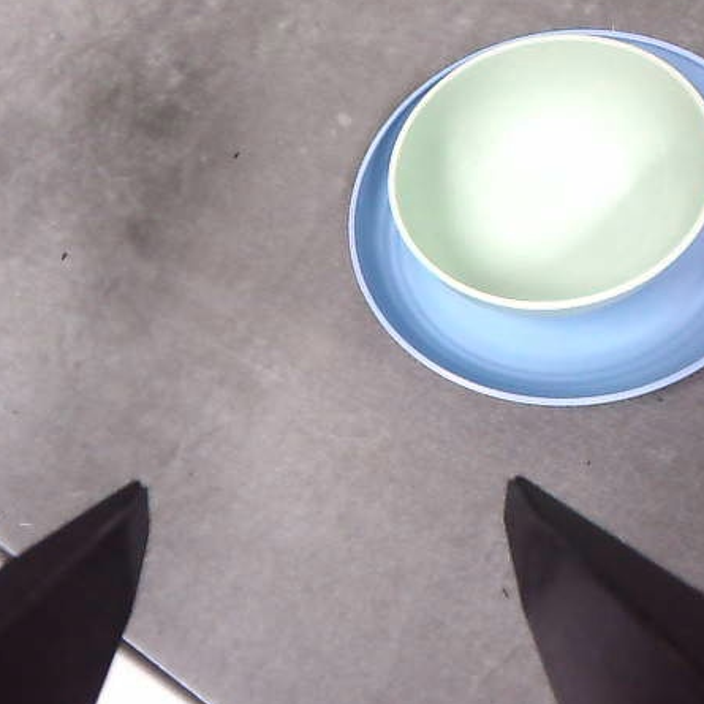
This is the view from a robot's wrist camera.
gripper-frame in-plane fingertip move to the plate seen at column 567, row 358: right by 11.2 centimeters and down by 6.0 centimeters
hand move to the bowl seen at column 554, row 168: right by 12.0 centimeters, up by 1.6 centimeters and forward by 27.7 centimeters
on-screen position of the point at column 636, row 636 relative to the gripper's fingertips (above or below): below
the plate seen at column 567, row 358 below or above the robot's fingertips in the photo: above
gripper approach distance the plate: 20.1 centimeters
